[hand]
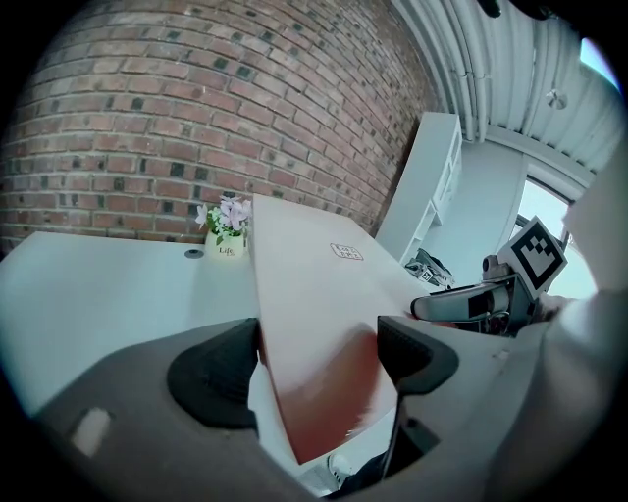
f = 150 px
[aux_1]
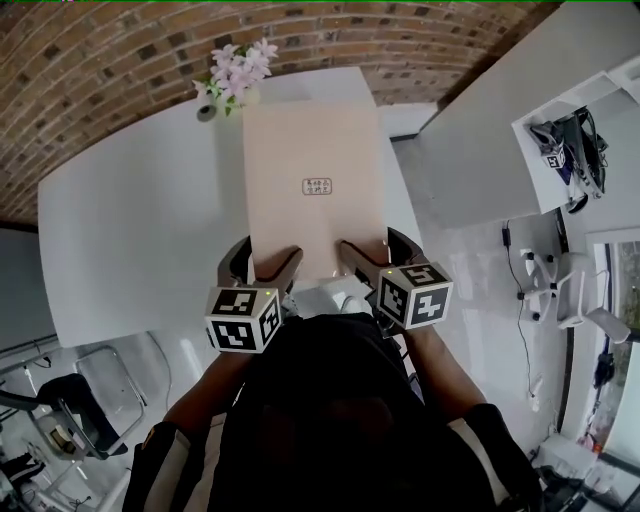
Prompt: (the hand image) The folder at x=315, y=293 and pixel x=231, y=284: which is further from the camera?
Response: pixel x=231, y=284

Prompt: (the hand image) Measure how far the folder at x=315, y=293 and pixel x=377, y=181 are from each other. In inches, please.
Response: 37.5 inches

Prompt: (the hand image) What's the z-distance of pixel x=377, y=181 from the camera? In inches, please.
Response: 33.3 inches

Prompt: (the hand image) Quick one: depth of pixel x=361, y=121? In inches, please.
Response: 22.4 inches

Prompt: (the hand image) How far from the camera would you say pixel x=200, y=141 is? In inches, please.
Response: 12.3 inches

